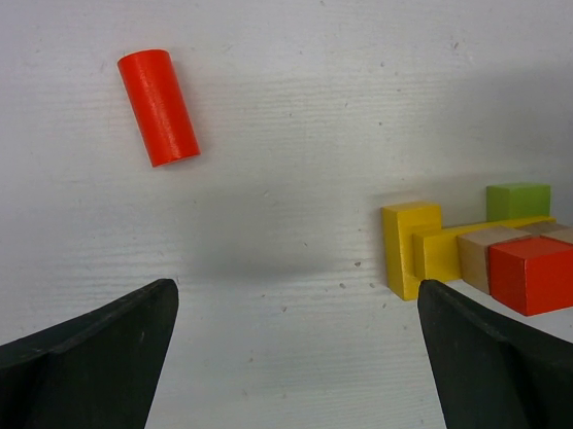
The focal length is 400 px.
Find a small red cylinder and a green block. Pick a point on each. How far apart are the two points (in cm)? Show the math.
Small red cylinder: pixel (147, 69), depth: about 18.2 cm
Green block: pixel (523, 200), depth: about 22.1 cm
Offset in the image plane: about 19.9 cm
Depth offset = 22.1 - 18.2 = 3.9 cm
Distance = sqrt(offset in the image plane^2 + depth offset^2) = sqrt(19.9^2 + 3.9^2) = 20.3 cm
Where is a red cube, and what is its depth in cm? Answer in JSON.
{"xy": [537, 270], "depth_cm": 16.1}
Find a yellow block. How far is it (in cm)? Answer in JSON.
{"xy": [408, 218], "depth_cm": 21.1}
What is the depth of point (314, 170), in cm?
22.3
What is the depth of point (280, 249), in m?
0.23
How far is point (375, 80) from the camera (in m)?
0.22
